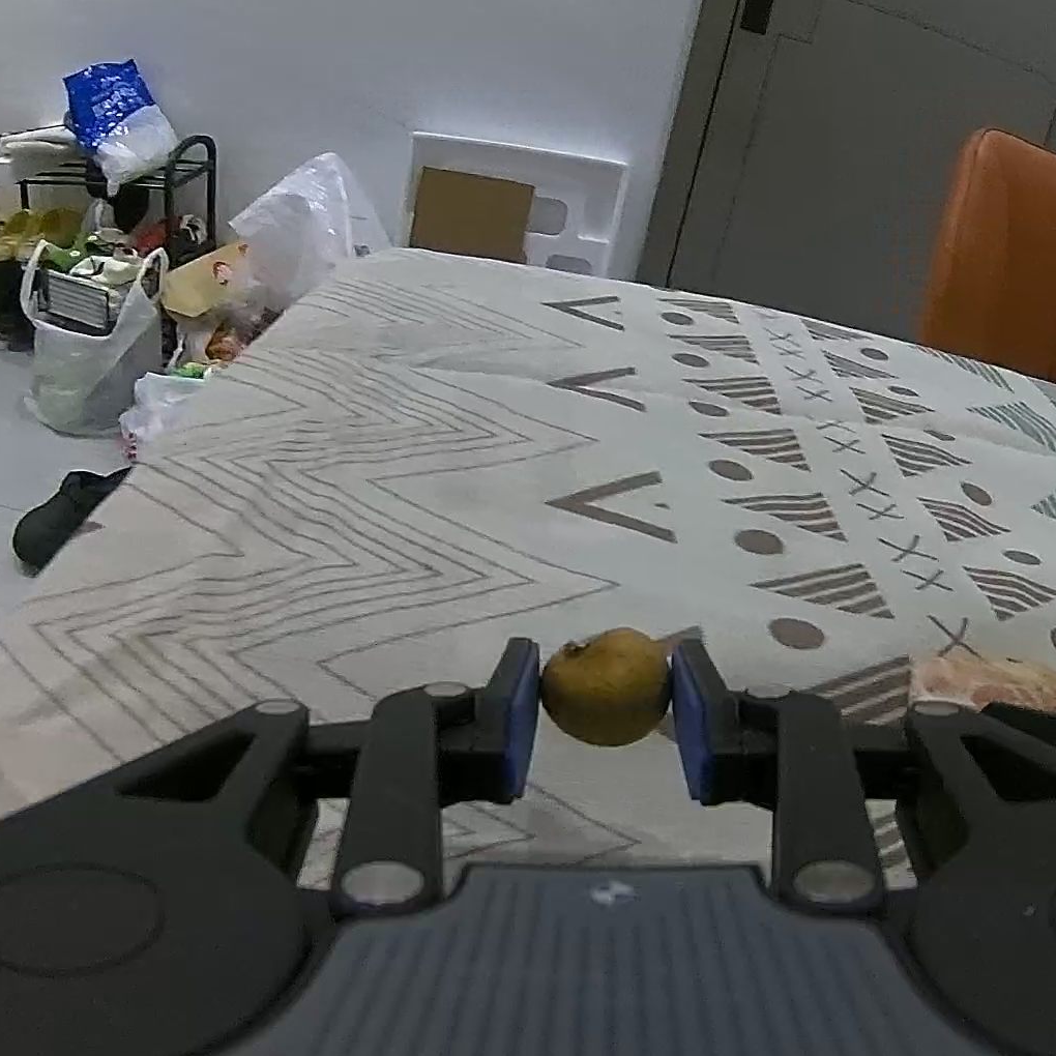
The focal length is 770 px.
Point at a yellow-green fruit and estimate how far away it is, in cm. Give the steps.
Pixel: (608, 682)
Endpoints: (601, 632), (606, 745)
Apparent span = sqrt((606 - 601)^2 + (745 - 632)^2) = 113 px
True span ≈ 2.0 cm
Distance from the camera = focal length * true span / apparent span = 770 * 2.0 / 113 = 13.6 cm
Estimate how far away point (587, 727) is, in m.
0.13
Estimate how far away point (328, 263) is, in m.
1.36
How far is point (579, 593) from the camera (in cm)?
22.7
